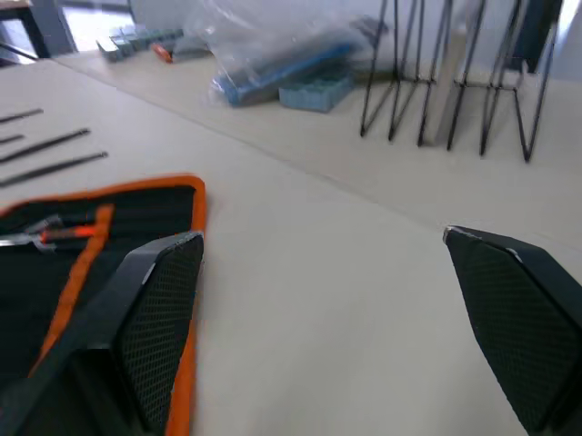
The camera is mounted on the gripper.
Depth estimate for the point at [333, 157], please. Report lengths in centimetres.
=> roughly 31.2 cm
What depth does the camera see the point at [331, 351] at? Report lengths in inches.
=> roughly 6.4 in
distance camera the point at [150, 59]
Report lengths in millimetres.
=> roughly 648 mm
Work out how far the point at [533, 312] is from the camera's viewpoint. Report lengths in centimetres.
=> roughly 6.6 cm
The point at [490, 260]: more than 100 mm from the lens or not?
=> no
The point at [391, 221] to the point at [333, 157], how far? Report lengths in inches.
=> roughly 3.9 in
